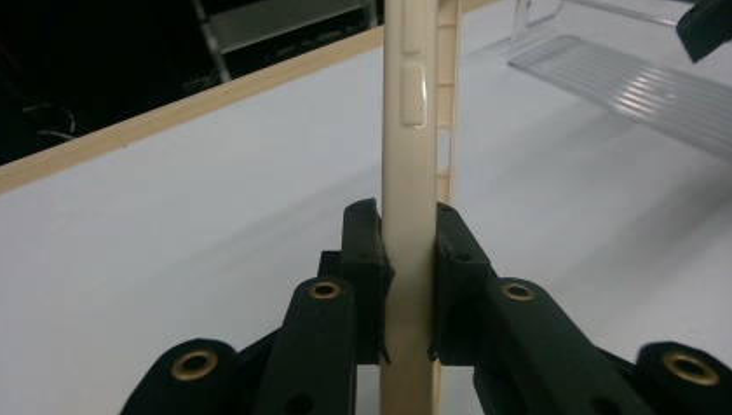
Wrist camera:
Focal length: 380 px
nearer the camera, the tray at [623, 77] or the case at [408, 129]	case
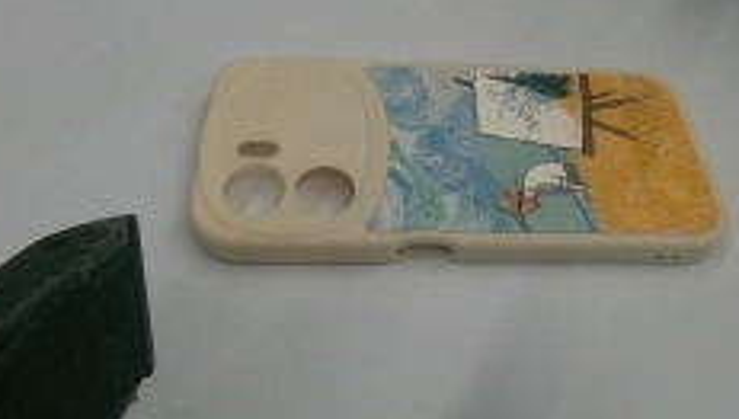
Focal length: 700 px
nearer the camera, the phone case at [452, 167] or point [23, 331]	point [23, 331]
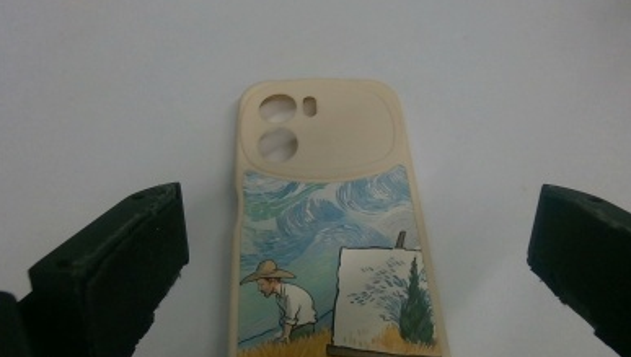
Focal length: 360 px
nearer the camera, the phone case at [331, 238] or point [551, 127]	phone case at [331, 238]
